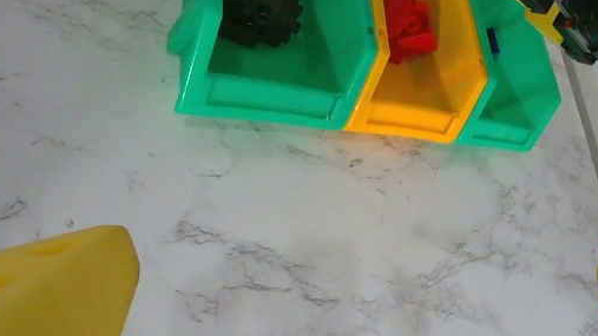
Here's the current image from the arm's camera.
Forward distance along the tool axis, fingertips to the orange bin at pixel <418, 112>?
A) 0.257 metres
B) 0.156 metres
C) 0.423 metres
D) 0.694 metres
A)
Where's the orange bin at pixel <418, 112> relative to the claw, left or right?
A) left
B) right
B)
